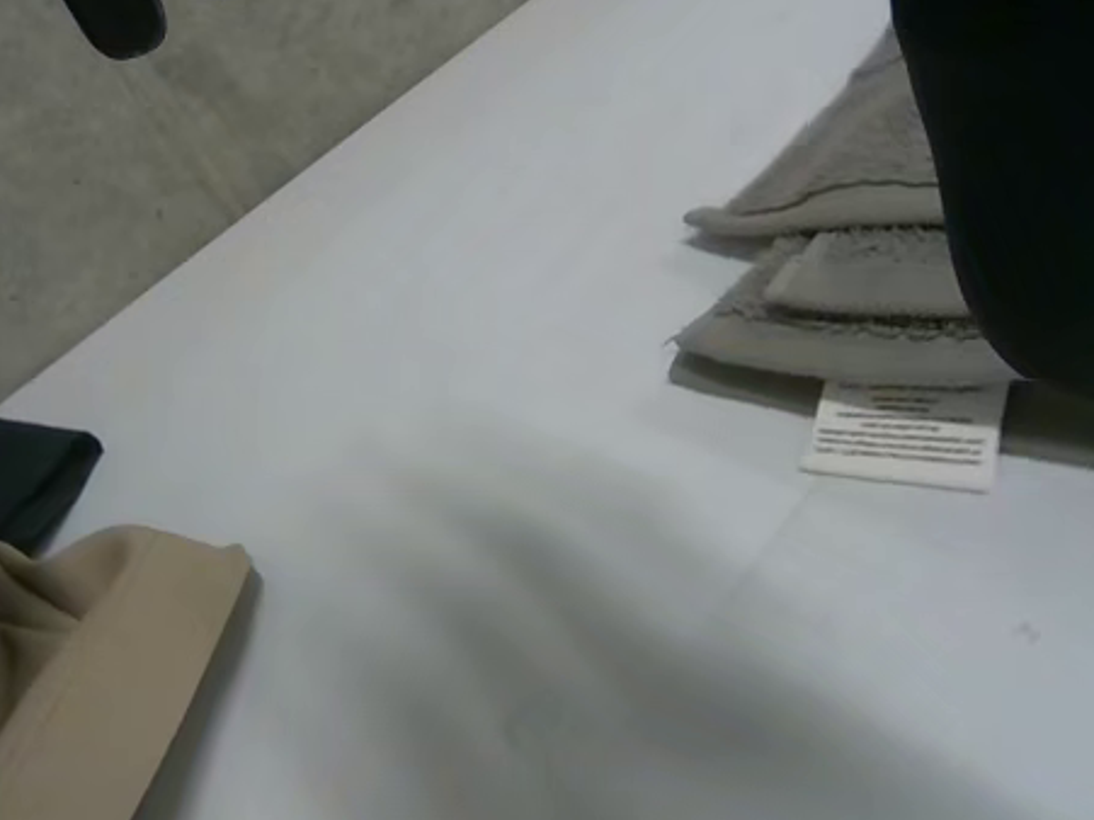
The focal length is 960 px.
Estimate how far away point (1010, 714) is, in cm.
17.0
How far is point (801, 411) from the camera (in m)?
0.256
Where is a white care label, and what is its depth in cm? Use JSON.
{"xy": [903, 433], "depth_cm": 23.1}
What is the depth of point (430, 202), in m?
0.521
